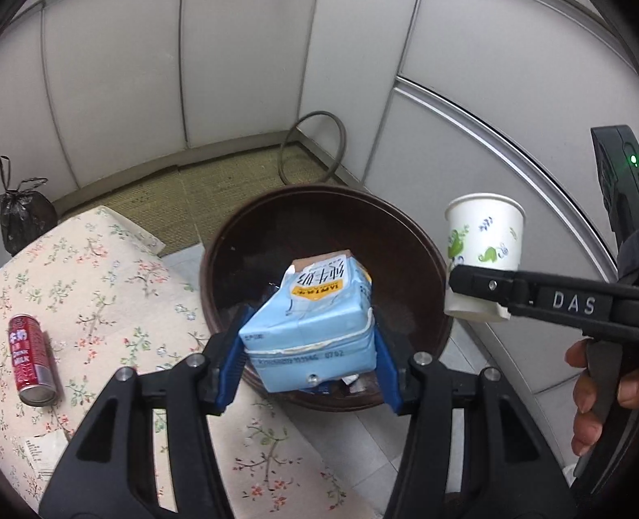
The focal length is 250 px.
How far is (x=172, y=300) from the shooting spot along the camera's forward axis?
21.3 cm

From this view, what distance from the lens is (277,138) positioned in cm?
84.1

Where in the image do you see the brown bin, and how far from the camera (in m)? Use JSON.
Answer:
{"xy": [400, 237], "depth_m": 0.311}

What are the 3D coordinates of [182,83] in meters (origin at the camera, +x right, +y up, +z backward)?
(-0.376, 0.488, -0.492)

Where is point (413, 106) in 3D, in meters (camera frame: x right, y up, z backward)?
(0.203, 0.319, -0.432)

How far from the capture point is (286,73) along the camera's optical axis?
642 millimetres

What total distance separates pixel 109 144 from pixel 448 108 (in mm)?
870

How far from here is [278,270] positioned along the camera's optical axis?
37.9 centimetres

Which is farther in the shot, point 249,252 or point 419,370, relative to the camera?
point 249,252

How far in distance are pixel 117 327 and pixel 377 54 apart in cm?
69.0

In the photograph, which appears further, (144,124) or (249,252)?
(144,124)

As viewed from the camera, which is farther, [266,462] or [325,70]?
[325,70]

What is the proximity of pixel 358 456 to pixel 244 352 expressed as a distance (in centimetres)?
42.3

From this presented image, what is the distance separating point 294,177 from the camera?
78.7 cm

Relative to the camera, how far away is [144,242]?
0.341 meters

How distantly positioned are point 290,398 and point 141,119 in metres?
0.769

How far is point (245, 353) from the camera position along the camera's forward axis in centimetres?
10.2

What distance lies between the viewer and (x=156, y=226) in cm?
56.7
